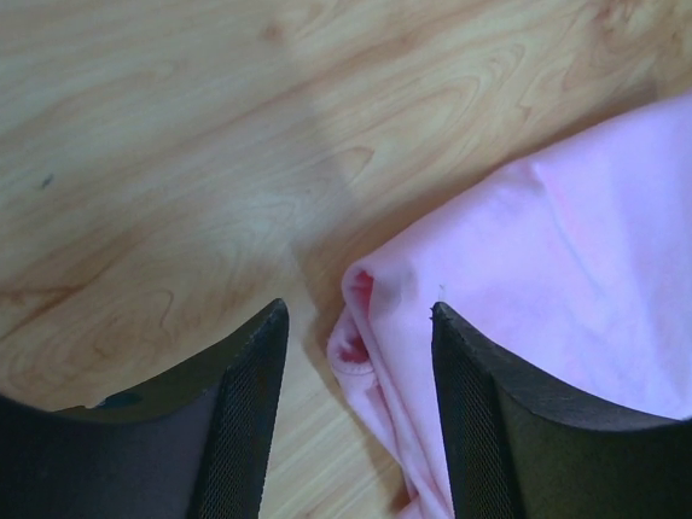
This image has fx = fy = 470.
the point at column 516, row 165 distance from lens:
0.201 m
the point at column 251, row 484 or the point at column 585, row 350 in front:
the point at column 251, row 484
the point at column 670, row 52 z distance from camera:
0.261 m
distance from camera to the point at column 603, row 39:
0.232 m
